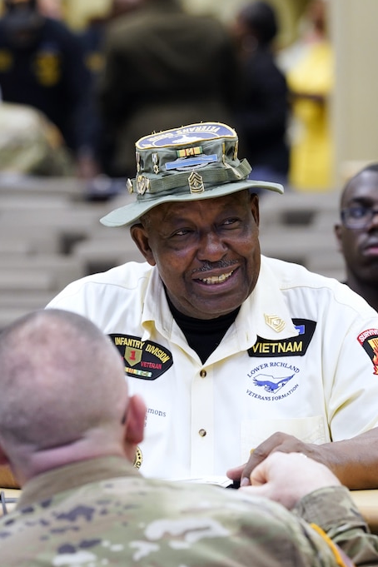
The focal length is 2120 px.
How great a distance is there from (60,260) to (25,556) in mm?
5981

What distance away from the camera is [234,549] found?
2860 mm

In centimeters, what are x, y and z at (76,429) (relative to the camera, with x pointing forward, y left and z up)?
(304, 16, -21)

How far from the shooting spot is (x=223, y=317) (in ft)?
16.4

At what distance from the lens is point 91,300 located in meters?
5.16

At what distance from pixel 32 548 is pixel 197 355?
2028mm

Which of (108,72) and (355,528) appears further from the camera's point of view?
(108,72)

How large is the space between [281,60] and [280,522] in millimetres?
15113

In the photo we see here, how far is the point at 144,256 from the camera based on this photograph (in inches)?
204

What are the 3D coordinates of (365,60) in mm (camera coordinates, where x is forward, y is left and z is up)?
(12847, -1066, 1351)

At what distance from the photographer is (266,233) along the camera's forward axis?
29.8 feet

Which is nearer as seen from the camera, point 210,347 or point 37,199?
point 210,347

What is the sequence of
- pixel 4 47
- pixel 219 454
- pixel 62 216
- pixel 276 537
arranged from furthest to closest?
pixel 4 47 > pixel 62 216 > pixel 219 454 > pixel 276 537

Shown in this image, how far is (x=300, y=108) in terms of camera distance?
46.2ft

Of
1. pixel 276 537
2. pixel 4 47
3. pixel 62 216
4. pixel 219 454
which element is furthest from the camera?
pixel 4 47

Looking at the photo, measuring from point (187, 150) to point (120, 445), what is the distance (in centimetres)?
183

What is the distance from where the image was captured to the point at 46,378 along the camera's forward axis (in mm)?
3059

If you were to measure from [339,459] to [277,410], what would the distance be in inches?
23.4

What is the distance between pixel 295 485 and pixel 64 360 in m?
0.54

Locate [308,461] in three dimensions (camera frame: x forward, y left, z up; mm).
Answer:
(3528, -199, -296)

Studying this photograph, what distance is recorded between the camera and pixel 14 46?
13027 mm

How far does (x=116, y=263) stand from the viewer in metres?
8.42

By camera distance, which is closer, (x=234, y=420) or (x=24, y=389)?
(x=24, y=389)
